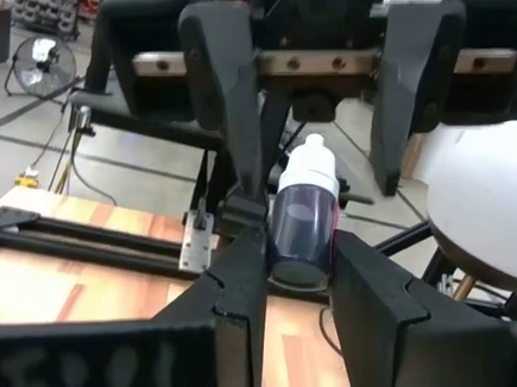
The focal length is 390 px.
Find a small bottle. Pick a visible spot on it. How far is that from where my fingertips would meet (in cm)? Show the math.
Where the fingertips would meet: pixel (301, 244), depth ≈ 11.0 cm
Small bottle: pixel (306, 203), depth ≈ 10.0 cm
Forward = object depth - fingertip depth = 10.0 - 11.0 = -1.0 cm
Right of the fingertips ≈ 0.0 cm
Down from the fingertips ≈ -1.2 cm
Straight-line distance = sqrt(forward^2 + right^2 + down^2) = sqrt((-1.0)^2 + 0.0^2 + (-1.2)^2) = 1.6 cm
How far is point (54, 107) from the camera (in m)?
3.376
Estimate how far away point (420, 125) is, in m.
0.169
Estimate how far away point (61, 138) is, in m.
2.889
